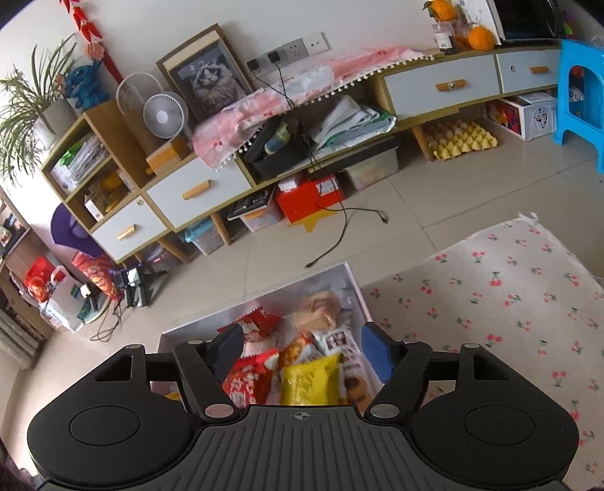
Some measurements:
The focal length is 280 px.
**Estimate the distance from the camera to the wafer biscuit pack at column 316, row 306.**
Approx. 263mm

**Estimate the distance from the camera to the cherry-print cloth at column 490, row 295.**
Approx. 233mm

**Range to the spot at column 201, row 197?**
Approx. 963mm

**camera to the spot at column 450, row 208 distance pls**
Approx. 773mm

